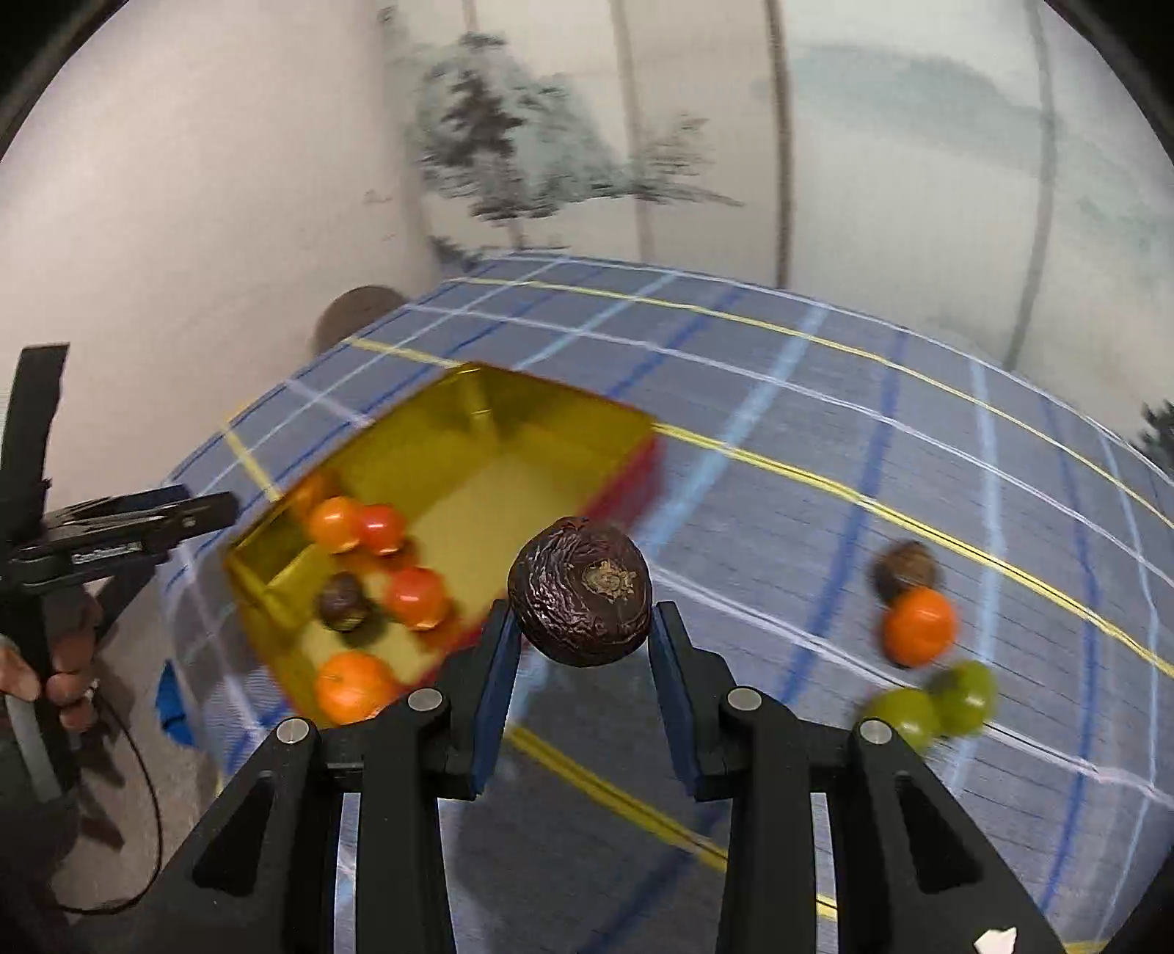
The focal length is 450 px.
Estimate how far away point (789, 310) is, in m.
0.450
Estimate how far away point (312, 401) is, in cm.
43.8
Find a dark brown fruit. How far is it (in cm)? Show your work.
Pixel: (580, 588)
Edges: (548, 527), (615, 660)
Size in pixels = sqrt((615 - 548)^2 + (660 - 527)^2) = 149 px
True size ≈ 3.8 cm
Depth = focal length * true size / size in pixels = 450 * 3.8 / 149 = 11.5 cm
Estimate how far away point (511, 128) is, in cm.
101.9
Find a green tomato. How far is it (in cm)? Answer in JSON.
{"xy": [907, 710], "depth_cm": 12.9}
